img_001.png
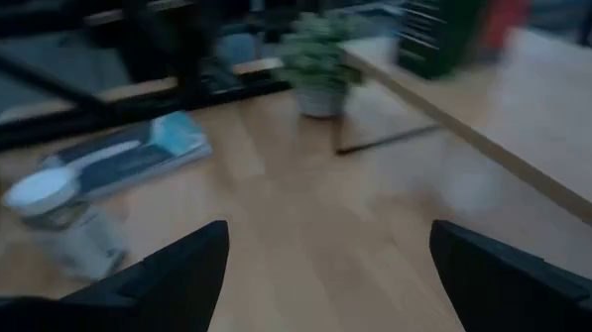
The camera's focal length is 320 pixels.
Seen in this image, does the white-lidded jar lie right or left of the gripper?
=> left
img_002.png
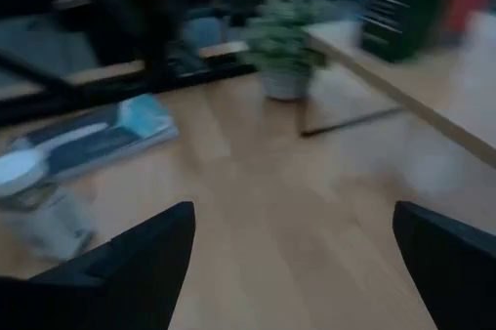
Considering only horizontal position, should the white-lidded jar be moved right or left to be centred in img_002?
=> right
